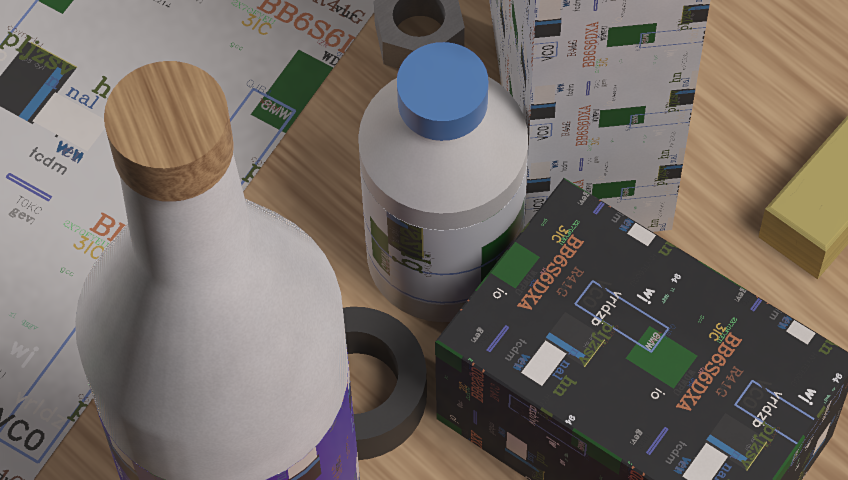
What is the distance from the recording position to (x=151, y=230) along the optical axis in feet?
2.03

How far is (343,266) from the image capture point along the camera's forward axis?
0.91 meters

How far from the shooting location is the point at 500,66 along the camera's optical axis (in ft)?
3.08

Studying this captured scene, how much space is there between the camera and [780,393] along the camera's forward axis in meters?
0.81

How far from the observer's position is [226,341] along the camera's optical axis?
656mm

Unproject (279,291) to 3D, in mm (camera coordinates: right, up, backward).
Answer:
(-39, -14, -662)

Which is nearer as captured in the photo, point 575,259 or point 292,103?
point 575,259

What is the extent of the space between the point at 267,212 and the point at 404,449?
0.709 ft

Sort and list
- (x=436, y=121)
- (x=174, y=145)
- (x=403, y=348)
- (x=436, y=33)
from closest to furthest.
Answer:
(x=174, y=145) < (x=436, y=121) < (x=403, y=348) < (x=436, y=33)

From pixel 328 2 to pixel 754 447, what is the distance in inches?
10.64

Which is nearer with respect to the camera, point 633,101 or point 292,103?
point 633,101

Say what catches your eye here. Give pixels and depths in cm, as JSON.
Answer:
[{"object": "bottle", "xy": [440, 180], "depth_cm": 81.6}]

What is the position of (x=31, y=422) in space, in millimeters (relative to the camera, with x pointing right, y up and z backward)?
(-141, -66, -883)

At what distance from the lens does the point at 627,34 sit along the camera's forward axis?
78.7 centimetres

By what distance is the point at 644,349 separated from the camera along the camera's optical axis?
81.8cm

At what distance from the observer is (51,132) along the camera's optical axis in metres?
0.94

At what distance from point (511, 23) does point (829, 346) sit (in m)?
0.16

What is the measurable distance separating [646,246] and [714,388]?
0.186 ft
